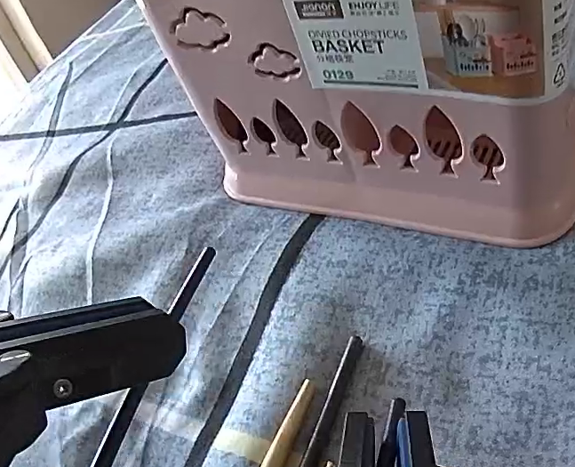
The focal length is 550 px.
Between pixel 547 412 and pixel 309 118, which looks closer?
pixel 547 412

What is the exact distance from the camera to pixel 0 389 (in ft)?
0.317

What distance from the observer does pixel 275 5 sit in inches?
5.77

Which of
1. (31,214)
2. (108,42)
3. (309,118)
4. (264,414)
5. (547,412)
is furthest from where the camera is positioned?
(108,42)

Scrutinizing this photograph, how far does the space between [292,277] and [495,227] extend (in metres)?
0.069

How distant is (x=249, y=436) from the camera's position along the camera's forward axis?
5.86 inches

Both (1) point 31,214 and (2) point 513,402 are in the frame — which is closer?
(2) point 513,402

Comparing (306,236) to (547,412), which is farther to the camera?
(306,236)

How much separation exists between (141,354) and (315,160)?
9.4 centimetres

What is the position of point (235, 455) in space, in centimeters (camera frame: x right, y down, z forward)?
(-1.6, 6.2, 14.6)

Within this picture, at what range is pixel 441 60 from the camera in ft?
0.439

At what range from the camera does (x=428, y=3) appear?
122 mm

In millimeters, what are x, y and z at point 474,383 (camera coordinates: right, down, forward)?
(49, 40, 135)

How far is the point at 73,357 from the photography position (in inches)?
4.74

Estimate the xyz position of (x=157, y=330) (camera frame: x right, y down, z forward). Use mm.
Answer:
(-35, 25, 140)

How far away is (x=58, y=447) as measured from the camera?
0.169 m

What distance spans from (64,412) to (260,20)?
5.76 inches

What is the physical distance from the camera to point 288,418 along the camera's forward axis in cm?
14.5

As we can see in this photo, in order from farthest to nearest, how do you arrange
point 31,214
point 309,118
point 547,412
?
point 31,214 > point 309,118 > point 547,412

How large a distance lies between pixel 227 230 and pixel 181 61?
6.7 cm

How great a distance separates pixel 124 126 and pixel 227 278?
160 mm

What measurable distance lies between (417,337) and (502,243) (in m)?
0.042

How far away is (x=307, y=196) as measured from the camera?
0.207 metres
